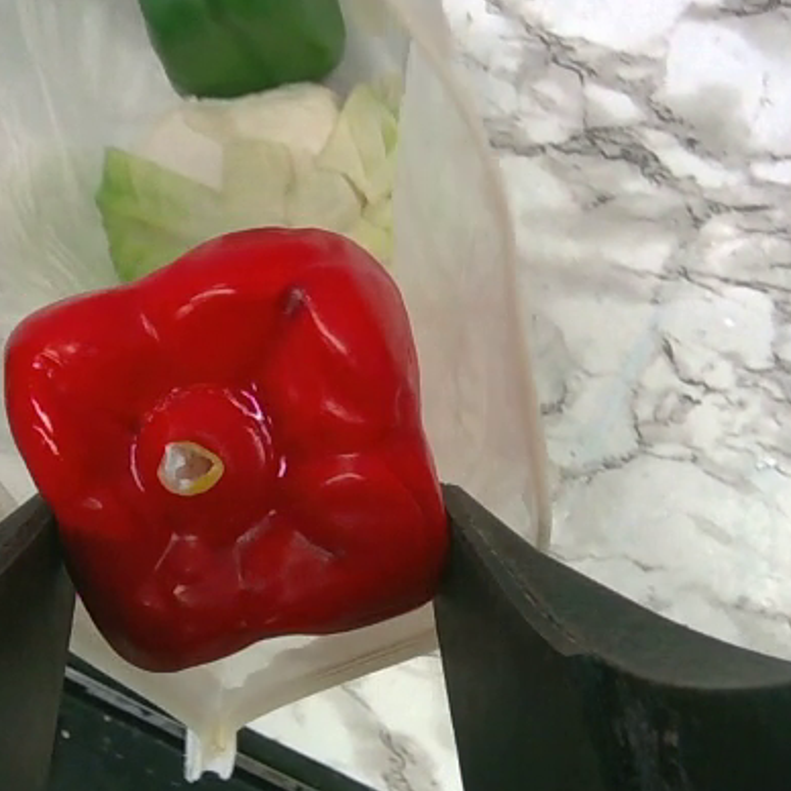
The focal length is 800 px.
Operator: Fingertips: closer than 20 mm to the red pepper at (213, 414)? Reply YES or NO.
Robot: NO
